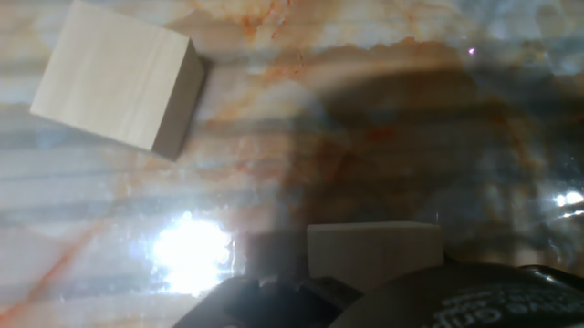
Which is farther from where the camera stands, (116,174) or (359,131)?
(359,131)

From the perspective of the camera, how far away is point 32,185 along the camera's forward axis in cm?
24.5

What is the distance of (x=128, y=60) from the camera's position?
0.659 feet

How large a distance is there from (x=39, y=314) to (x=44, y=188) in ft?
0.24

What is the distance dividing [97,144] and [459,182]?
0.23 metres

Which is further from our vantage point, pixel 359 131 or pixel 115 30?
pixel 359 131

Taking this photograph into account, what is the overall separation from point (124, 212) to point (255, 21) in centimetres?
14.6

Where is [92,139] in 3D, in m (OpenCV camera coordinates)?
(-0.124, -0.016, 0.251)

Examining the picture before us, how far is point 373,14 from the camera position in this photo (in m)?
0.28

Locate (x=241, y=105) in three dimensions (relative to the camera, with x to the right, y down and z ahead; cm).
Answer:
(-3.6, -3.9, 26.4)

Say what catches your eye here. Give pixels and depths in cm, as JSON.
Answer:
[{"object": "neighbour block", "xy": [119, 75], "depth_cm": 20.0}]

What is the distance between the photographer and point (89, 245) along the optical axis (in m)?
0.25

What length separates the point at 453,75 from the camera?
28.4 centimetres

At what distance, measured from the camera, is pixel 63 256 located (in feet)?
0.80

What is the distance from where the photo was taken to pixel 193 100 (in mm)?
251

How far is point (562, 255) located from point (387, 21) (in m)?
0.20

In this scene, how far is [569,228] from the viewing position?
0.933 ft

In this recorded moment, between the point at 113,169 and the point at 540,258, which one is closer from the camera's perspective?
the point at 113,169
